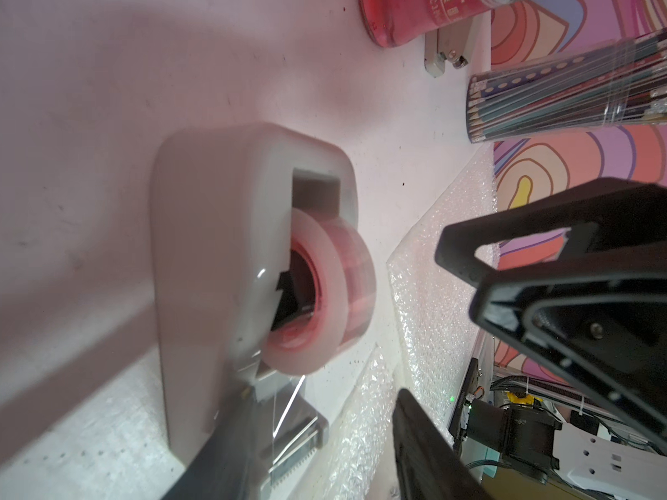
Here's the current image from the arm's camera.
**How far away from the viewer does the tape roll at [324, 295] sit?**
About 8.0 centimetres

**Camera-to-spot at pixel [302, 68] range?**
About 13.0 centimetres

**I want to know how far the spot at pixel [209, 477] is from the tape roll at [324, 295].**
About 4.6 centimetres

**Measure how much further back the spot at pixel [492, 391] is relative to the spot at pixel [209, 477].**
About 73.8 centimetres

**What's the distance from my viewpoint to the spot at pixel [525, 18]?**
About 43.5 centimetres

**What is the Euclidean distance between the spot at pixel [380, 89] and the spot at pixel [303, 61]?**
About 7.8 centimetres

